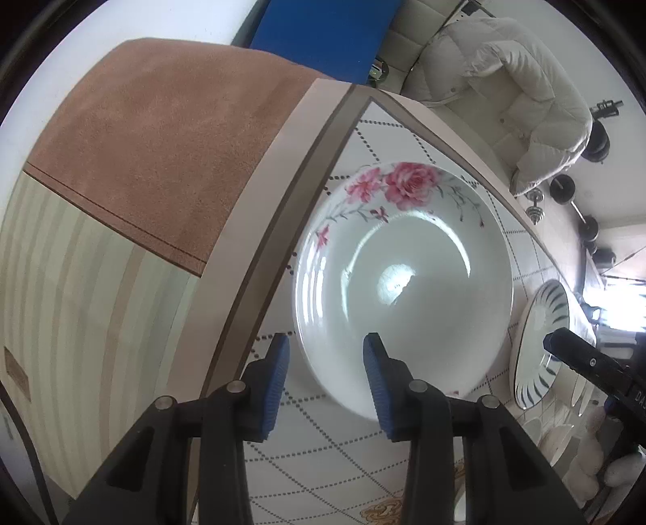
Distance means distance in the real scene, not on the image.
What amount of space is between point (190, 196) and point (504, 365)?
374mm

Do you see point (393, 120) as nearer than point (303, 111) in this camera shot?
No

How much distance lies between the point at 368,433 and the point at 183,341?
17.7cm

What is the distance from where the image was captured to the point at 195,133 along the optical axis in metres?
0.158

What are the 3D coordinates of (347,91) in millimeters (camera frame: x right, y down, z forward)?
(20, -165, 178)

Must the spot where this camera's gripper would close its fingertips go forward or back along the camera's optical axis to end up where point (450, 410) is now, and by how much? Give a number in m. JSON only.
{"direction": "back", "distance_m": 0.070}

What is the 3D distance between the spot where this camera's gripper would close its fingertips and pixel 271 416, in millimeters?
63

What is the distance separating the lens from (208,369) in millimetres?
162

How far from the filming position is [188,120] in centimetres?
15.6

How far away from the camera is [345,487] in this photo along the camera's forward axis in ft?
0.606

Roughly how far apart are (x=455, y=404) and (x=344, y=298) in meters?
0.124

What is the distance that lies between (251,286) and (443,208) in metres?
0.175

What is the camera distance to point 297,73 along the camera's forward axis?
0.177 metres

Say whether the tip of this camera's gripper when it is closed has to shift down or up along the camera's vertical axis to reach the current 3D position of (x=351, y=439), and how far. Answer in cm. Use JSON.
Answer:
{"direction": "down", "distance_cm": 11.4}

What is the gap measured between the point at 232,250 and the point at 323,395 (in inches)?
5.19

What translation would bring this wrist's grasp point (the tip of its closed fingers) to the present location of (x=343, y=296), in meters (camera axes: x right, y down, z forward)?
(0.014, -0.019, 0.053)

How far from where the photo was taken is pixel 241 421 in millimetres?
62

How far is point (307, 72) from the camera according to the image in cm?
17.8

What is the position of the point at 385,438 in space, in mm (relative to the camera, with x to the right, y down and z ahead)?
(58, 156, 194)

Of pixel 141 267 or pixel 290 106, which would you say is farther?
pixel 290 106

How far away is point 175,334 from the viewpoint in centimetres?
15.7

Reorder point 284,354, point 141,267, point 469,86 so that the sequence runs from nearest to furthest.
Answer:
point 284,354, point 141,267, point 469,86

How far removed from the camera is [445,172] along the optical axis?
174 millimetres

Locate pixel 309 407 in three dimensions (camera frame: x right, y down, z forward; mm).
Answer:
(-12, 107, 179)

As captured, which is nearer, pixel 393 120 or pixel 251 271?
pixel 251 271

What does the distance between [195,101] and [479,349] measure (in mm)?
346

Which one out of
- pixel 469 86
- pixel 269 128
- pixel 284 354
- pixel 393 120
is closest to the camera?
pixel 284 354
